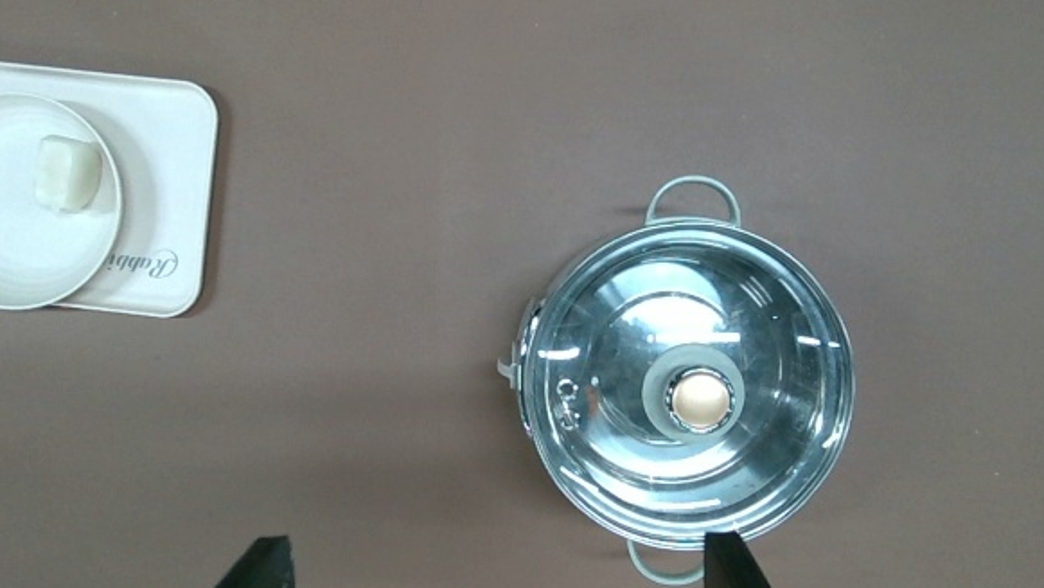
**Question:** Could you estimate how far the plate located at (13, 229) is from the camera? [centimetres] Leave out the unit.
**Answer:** 64.9

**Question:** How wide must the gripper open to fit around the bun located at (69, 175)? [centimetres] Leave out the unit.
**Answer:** 5.9

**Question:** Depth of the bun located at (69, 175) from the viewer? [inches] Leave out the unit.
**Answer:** 25.2

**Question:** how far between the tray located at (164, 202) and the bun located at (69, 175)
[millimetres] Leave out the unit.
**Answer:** 91

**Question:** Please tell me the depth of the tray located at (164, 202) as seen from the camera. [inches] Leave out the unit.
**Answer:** 25.4

